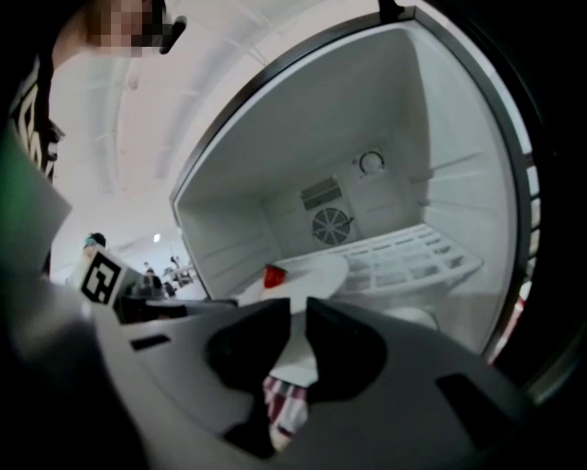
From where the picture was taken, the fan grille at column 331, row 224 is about 28.7 centimeters away.
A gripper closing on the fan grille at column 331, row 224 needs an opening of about 8.1 centimeters.
